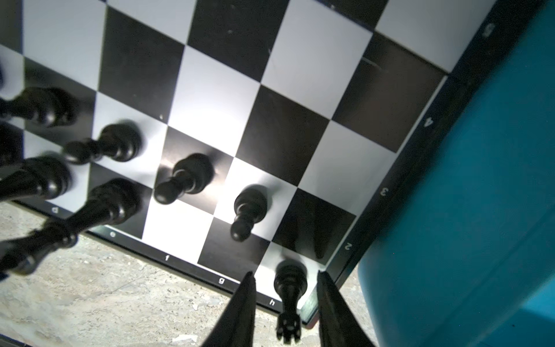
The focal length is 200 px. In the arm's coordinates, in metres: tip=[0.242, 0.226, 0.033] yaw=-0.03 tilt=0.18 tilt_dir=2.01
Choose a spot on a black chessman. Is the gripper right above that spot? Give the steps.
Black chessman: pixel (191, 177)
Spot straight below the gripper: (284, 273)
Error right in the image ≈ -0.039 m
Error up in the image ≈ 0.049 m
Image right, in the arm's axes = (cos(yaw), sin(yaw)) = (cos(-0.03), sin(-0.03)) = (1.000, -0.030)
Image up, in the arm's axes = (-sin(yaw), cos(yaw)) = (0.030, 1.000)
Move = error right · image right + error up · image up = -0.039 · (1.000, -0.030) + 0.049 · (0.030, 1.000) = (-0.038, 0.050) m
Target = tip + move = (0.242, 0.226) + (-0.038, 0.050) = (0.204, 0.276) m
Length of the move = √((-0.038)² + 0.050²) = 0.063 m
Lined up (within 0.02 m)? 0.063 ≥ 0.02, so no
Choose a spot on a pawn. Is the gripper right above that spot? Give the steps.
Pawn: pixel (118, 142)
Spot straight below the gripper: (284, 273)
Error right in the image ≈ -0.070 m
Error up in the image ≈ 0.063 m
Image right, in the arm's axes = (cos(yaw), sin(yaw)) = (cos(-0.03), sin(-0.03)) = (1.000, -0.030)
Image up, in the arm's axes = (-sin(yaw), cos(yaw)) = (0.030, 1.000)
Move = error right · image right + error up · image up = -0.070 · (1.000, -0.030) + 0.063 · (0.030, 1.000) = (-0.068, 0.065) m
Target = tip + move = (0.242, 0.226) + (-0.068, 0.065) = (0.174, 0.291) m
Length of the move = √((-0.068)² + 0.065²) = 0.094 m
Lined up (within 0.02 m)? 0.094 ≥ 0.02, so no
